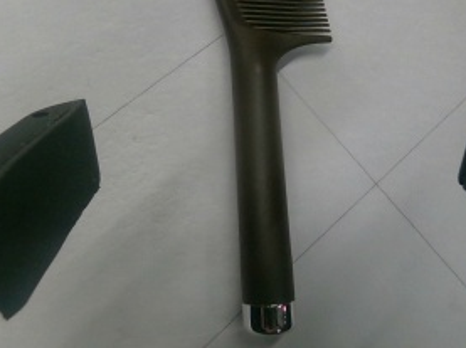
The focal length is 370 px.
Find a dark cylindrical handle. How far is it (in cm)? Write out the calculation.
Pixel: (266, 259)
Edges: (253, 55), (268, 303)
Size in the image = sqrt((268 - 253)^2 + (303 - 55)^2) = 248 px
Physical size ≈ 9.7 cm
Depth = focal length * physical size / size in the image = 370 * 9.7 / 248 = 14.5 cm
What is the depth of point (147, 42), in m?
0.158
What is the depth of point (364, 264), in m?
0.149
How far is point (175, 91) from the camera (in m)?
0.155
